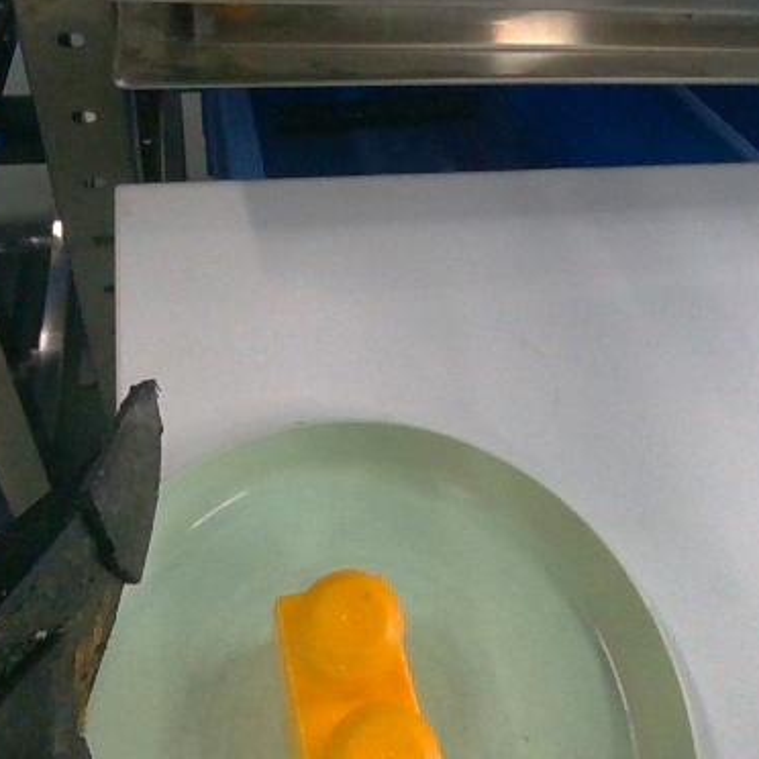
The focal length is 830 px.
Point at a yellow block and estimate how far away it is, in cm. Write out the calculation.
Location: (351, 678)
Edge pixels: (282, 680), (407, 661)
Apparent span = sqrt((407 - 282)^2 + (680 - 661)^2) = 126 px
Actual span ≈ 3.1 cm
Depth = focal length * actual span / apparent span = 830 * 3.1 / 126 = 20.4 cm
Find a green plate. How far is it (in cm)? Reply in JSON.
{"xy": [562, 598], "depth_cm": 26.3}
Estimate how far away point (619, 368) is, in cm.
35.0
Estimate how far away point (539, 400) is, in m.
0.331
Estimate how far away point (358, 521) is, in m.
0.277
